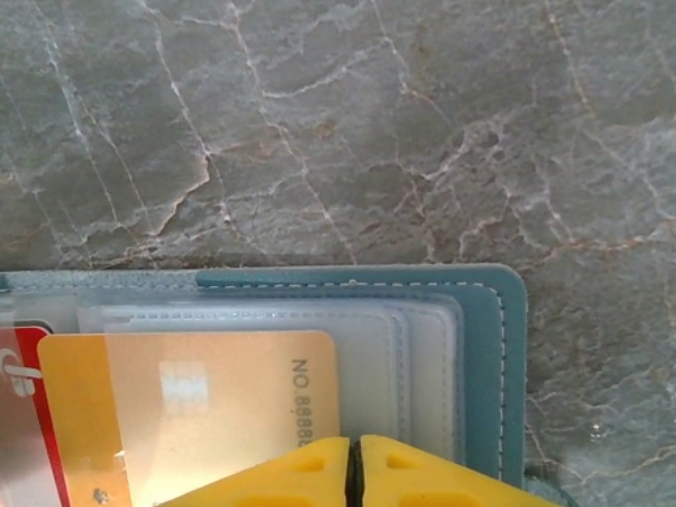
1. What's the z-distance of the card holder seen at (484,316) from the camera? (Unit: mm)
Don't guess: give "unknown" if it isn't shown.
83
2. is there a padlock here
No
